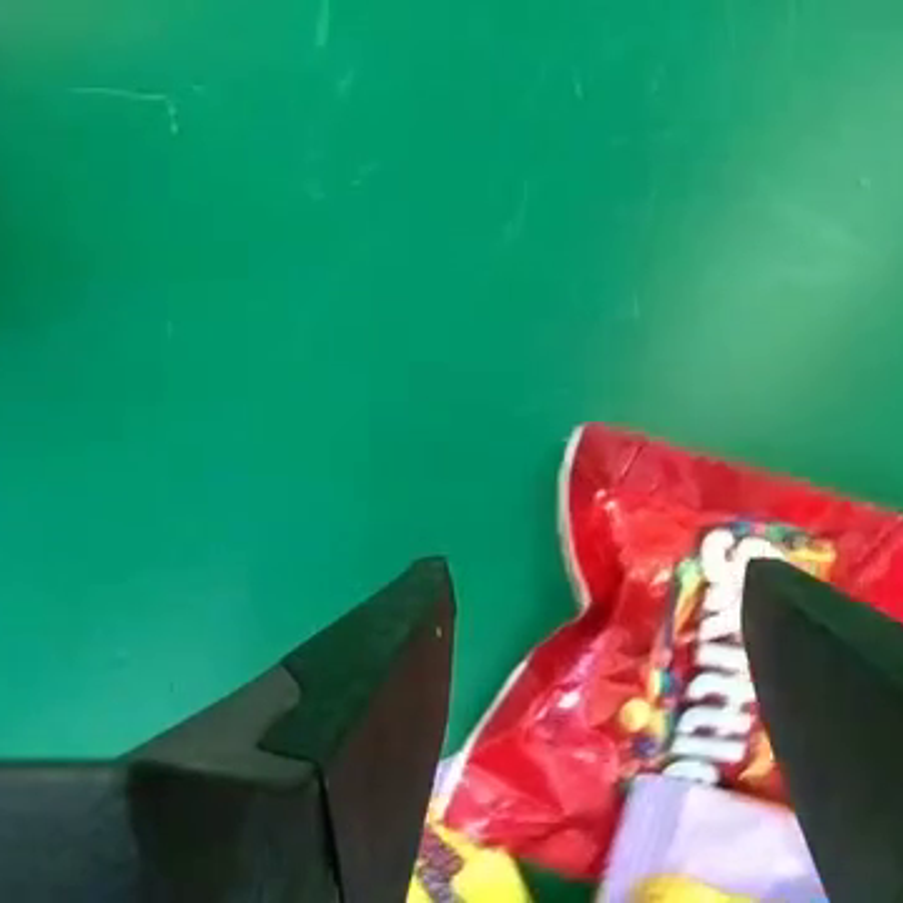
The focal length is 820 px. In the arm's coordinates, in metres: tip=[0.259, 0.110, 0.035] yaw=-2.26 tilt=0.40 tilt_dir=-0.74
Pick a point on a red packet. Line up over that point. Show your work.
Red packet: pixel (625, 703)
Where the gripper would land: (591, 580)
Error right in the picture ~ 0.006 m
Error up in the picture ~ -0.021 m
Picture right, in the arm's axes = (cos(yaw), sin(yaw)) = (cos(-2.26), sin(-2.26)) = (-0.636, -0.772)
Picture up, in the arm's axes = (-sin(yaw), cos(yaw)) = (0.772, -0.636)
Move = error right * picture right + error up * picture up = 0.006 * (-0.636, -0.772) + (-0.021) * (0.772, -0.636) = (-0.020, 0.009) m
New position = tip + move = (0.259, 0.110) + (-0.020, 0.009) = (0.239, 0.119) m
Length of the move = sqrt((-0.020)**2 + 0.009**2) = 0.022 m
Lined up before the move (within 0.02 m)? 0.022 >= 0.02, so no
